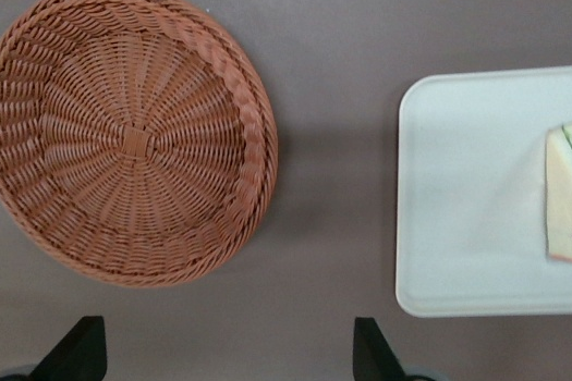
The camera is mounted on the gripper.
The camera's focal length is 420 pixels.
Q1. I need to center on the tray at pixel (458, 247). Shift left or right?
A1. Right

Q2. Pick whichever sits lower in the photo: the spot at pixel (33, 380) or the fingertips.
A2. The spot at pixel (33, 380)

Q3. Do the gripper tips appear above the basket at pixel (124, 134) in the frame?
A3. No

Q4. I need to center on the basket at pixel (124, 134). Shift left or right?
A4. Left

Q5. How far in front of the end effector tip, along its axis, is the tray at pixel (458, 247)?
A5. 29.1cm

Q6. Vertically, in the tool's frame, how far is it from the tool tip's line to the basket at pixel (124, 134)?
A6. Up: 6.0cm

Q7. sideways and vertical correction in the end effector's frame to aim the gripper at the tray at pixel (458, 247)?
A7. Right: 22.6cm and down: 6.3cm

